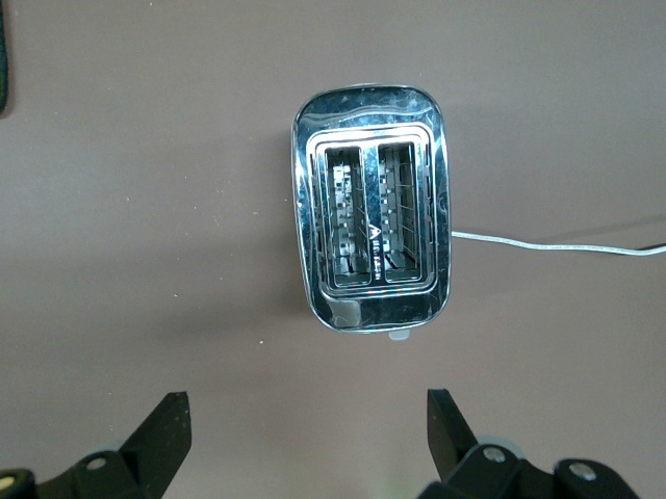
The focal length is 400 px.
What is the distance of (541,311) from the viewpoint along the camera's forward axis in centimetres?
60.3

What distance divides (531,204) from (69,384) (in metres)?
0.752

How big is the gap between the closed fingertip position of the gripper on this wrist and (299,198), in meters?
0.260

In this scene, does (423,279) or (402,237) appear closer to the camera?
(423,279)

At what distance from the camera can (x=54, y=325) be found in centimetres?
60.8

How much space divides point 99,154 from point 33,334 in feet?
0.976

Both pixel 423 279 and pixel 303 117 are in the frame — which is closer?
pixel 303 117

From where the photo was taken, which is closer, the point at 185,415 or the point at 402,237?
the point at 185,415

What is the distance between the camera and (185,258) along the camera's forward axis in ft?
1.934

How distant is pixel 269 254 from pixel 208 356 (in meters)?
0.187

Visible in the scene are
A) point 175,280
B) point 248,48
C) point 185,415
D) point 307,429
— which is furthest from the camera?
point 307,429

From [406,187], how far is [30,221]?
542 mm

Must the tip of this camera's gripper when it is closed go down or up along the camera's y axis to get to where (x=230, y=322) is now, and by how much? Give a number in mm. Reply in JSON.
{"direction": "down", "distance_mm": 48}

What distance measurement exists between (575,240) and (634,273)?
0.344 feet

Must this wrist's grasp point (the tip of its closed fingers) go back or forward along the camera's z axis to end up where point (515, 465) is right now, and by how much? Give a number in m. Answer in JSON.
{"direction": "back", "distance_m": 0.063}

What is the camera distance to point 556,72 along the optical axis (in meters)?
0.544

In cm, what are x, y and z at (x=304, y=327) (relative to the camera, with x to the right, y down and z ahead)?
(-4.7, 11.6, 60.8)

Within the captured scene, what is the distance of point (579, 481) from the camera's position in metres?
0.092

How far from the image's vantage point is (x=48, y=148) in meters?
0.563

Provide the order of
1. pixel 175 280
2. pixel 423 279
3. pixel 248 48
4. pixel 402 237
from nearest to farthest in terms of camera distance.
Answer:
pixel 423 279 < pixel 402 237 < pixel 248 48 < pixel 175 280

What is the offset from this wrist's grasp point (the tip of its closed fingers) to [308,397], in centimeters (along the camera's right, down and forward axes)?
(-3.2, 16.9, 46.4)

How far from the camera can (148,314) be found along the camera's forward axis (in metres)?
0.605

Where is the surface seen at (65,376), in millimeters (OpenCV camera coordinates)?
(-423, 197, 623)

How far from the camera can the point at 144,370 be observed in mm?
620

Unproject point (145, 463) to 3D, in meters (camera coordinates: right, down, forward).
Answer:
(-0.055, 0.061, 0.115)

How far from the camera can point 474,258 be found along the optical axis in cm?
58.9

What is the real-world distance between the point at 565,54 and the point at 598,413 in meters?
0.542
